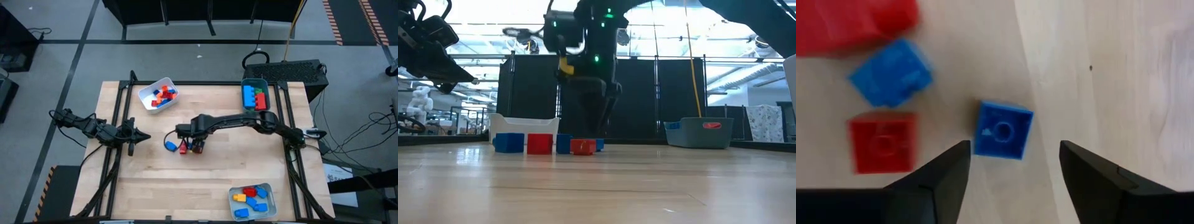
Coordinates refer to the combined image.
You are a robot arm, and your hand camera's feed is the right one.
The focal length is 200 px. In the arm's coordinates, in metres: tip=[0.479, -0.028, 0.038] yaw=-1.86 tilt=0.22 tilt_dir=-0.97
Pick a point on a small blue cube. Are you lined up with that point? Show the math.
Small blue cube: at (1003, 129)
Going straight down, the gripper lands at: (1007, 134)
Offset right in the image ≈ -0.003 m
Offset up in the image ≈ 0.003 m
Image right, in the arm's axes = (cos(yaw), sin(yaw)) = (cos(-1.86), sin(-1.86)) = (-0.285, -0.958)
Image up, in the arm's axes = (-sin(yaw), cos(yaw)) = (0.958, -0.285)
Move = offset right × image right + offset up × image up = -0.003 × (-0.285, -0.958) + 0.003 × (0.958, -0.285) = (0.004, 0.002) m
Target = tip + move = (0.479, -0.028) + (0.004, 0.002) = (0.483, -0.026) m
Length of the move = √(0.004² + 0.002²) = 0.004 m
Lined up (within 0.02 m)? 0.004 < 0.02, so yes
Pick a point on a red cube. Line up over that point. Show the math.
Red cube: at (882, 142)
Going straight down, the gripper lands at: (1007, 134)
Offset right in the image ≈ -0.075 m
Offset up in the image ≈ 0.000 m
Image right, in the arm's axes = (cos(yaw), sin(yaw)) = (cos(-1.86), sin(-1.86)) = (-0.285, -0.958)
Image up, in the arm's axes = (-sin(yaw), cos(yaw)) = (0.958, -0.285)
Move = offset right × image right + offset up × image up = -0.075 × (-0.285, -0.958) + 0.000 × (0.958, -0.285) = (0.021, 0.072) m
Target = tip + move = (0.479, -0.028) + (0.021, 0.072) = (0.500, 0.044) m
Length of the move = √(0.021² + 0.072²) = 0.075 m
Lined up before moving (within 0.02 m)? 0.075 ≥ 0.02, so no
